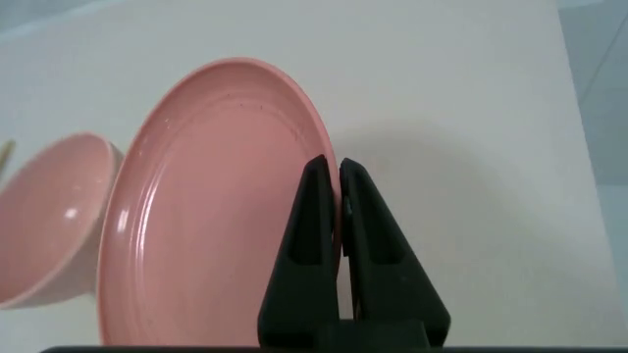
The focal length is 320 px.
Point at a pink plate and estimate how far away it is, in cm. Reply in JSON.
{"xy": [55, 194], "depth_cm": 29.6}
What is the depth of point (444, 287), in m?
0.184
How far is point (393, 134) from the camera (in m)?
0.246
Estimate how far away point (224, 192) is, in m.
0.159
